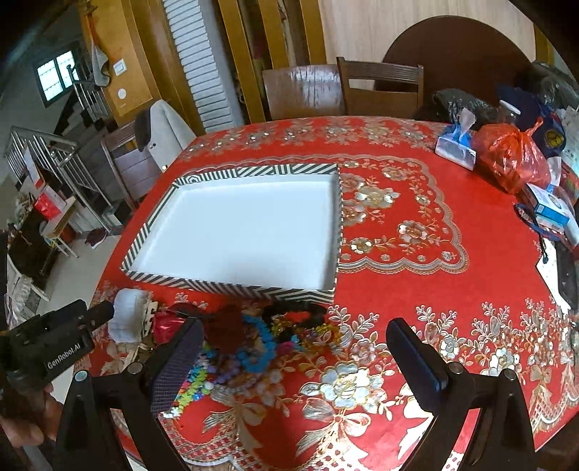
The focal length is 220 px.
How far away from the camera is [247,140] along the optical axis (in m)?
0.531

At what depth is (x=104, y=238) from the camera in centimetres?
167.2

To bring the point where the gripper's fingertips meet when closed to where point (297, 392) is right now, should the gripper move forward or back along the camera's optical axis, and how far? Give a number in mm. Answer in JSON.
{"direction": "forward", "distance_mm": 66}

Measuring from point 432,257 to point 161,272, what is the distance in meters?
0.397

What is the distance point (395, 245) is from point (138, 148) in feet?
3.410

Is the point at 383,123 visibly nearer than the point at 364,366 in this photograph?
No

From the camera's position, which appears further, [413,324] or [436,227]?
[436,227]

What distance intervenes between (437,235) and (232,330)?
0.988 feet

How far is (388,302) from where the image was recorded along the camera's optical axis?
0.235m

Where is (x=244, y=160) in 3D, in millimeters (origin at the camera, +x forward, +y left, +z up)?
(463, 106, 217)

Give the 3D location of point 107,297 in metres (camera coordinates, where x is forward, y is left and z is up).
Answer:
(0.299, 0.336, -0.073)

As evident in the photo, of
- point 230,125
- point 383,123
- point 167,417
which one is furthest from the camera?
point 230,125

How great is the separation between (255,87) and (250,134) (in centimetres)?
57.3

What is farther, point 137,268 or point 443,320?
point 137,268

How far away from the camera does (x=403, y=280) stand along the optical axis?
9.74 inches

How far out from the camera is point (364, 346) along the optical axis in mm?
212

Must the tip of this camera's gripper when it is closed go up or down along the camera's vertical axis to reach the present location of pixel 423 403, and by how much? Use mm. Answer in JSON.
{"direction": "down", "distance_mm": 20}

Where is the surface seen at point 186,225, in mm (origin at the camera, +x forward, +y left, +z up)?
(359, 185, 56)

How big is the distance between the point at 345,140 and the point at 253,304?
1.391 feet

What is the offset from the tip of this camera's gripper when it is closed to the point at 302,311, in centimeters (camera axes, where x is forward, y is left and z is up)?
(11.1, -1.1, -2.3)

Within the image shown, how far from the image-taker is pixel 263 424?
17.7cm

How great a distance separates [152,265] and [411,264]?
391mm

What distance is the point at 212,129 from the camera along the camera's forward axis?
3.427 feet

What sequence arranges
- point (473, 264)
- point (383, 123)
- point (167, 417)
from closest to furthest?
point (167, 417) < point (473, 264) < point (383, 123)

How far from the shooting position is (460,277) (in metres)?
0.233

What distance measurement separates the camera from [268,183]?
0.385 m

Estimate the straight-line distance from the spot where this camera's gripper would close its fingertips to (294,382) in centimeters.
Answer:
11.5
